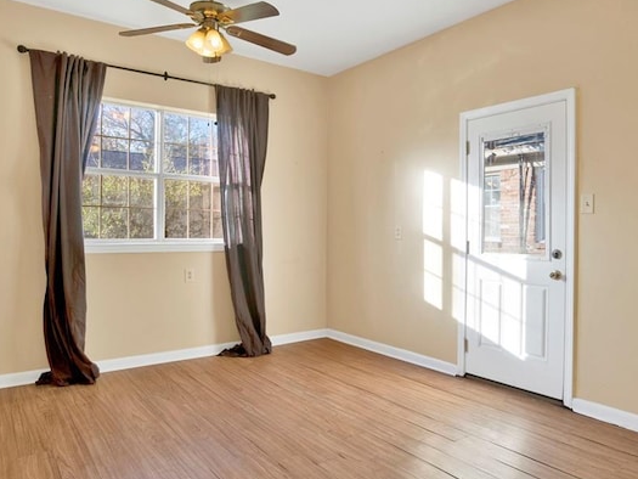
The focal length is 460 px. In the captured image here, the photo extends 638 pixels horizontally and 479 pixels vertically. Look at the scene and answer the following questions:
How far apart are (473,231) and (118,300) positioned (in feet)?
9.98

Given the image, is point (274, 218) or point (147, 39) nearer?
point (147, 39)

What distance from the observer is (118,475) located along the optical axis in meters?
2.29

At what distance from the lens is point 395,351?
445cm

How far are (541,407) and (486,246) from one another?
1.23 metres

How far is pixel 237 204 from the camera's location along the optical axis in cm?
453

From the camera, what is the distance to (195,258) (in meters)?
4.45

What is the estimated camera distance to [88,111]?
3.80 meters

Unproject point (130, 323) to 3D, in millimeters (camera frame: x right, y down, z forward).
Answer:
(-1635, 735, 4107)

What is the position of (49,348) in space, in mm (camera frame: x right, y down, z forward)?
(-2059, 832, 3633)

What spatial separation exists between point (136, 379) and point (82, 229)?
1.28 m

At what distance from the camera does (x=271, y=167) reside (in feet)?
16.1

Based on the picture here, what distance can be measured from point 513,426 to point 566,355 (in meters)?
0.66

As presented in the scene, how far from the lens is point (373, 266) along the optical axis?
475 centimetres

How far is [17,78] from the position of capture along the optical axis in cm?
363

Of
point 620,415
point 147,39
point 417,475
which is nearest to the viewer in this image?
point 417,475

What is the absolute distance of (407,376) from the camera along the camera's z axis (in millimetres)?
3862

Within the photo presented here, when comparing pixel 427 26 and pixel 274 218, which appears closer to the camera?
pixel 427 26

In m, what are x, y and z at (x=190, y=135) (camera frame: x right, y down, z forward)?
(-1.22, -0.99, 4.47)

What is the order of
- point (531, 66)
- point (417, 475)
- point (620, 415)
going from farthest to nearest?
point (531, 66) > point (620, 415) > point (417, 475)

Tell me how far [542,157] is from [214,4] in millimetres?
2460

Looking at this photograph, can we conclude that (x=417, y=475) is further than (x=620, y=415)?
No

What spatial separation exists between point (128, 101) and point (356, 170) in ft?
7.44
